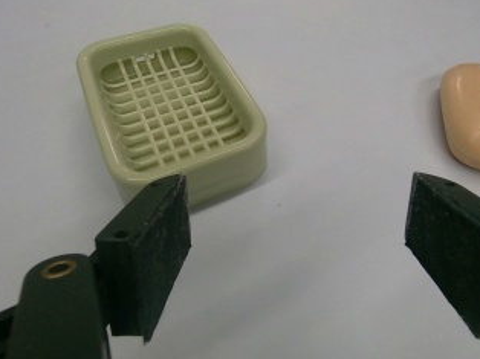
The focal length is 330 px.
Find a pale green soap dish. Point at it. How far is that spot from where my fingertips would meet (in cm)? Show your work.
Where the fingertips would meet: at (294, 194), depth ≈ 11.2 cm
Pale green soap dish: at (179, 124), depth ≈ 18.9 cm
Forward = object depth - fingertip depth = 18.9 - 11.2 = 7.7 cm
Right of the fingertips ≈ -5.8 cm
Down from the fingertips ≈ -3.6 cm
Distance = √(forward² + right² + down²) = √(7.7² + (-5.8)² + (-3.6)²) = 10.3 cm
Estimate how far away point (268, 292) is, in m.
0.154
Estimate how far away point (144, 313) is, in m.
0.070
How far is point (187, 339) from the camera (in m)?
0.140
